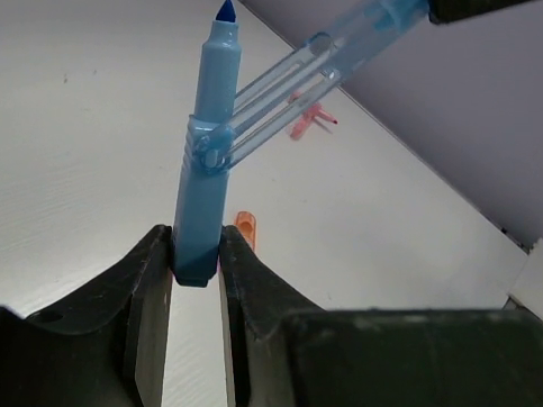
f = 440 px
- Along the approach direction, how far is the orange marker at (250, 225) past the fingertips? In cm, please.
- The orange marker at (250, 225): 16.5 centimeters.
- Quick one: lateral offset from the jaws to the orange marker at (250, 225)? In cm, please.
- For the orange marker at (250, 225): 4.4 centimeters to the right.
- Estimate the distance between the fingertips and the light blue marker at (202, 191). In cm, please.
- My estimate: 3.8 centimeters.
